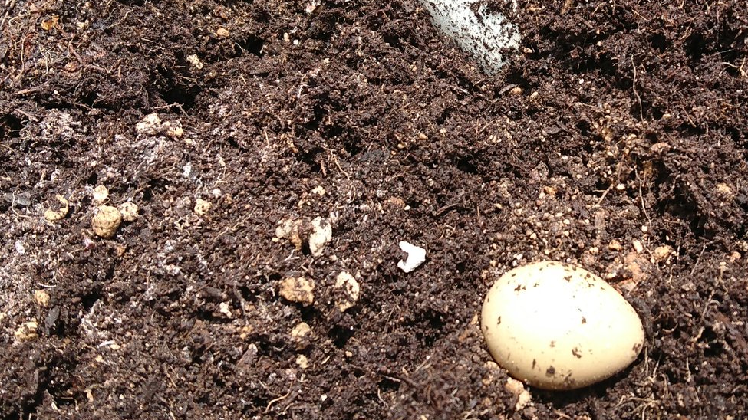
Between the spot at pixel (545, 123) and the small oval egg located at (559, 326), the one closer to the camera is the small oval egg located at (559, 326).
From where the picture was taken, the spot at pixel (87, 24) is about 10.5 inches away.
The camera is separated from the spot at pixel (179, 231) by 9.6 inches.
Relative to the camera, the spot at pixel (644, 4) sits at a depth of 10.7 inches.
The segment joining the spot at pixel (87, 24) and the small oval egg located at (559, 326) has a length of 6.3 inches.
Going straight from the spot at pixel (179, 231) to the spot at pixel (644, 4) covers 5.8 inches.
